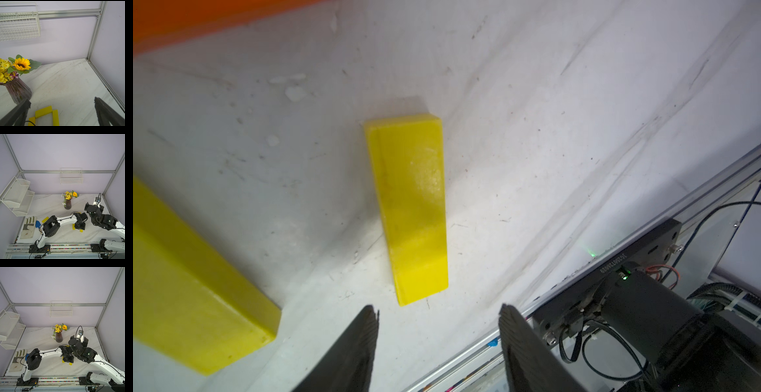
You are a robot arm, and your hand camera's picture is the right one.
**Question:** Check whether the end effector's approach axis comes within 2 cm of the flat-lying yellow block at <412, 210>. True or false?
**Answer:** false

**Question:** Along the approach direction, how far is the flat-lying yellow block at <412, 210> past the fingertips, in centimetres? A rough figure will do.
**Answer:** Around 2 cm forward.

